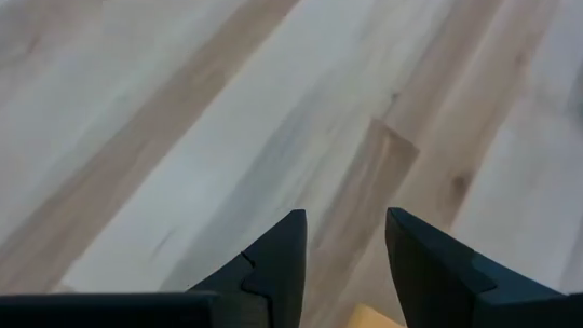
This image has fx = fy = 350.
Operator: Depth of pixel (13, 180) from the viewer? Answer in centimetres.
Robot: approximately 19.7 cm
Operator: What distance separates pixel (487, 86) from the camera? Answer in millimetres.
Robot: approximately 261 mm
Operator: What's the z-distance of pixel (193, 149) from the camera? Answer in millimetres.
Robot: approximately 216 mm
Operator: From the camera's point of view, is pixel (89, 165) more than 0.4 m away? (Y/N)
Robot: N
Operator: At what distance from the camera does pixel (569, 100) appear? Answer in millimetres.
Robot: approximately 271 mm
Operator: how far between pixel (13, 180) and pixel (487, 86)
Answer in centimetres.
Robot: approximately 31.7 cm
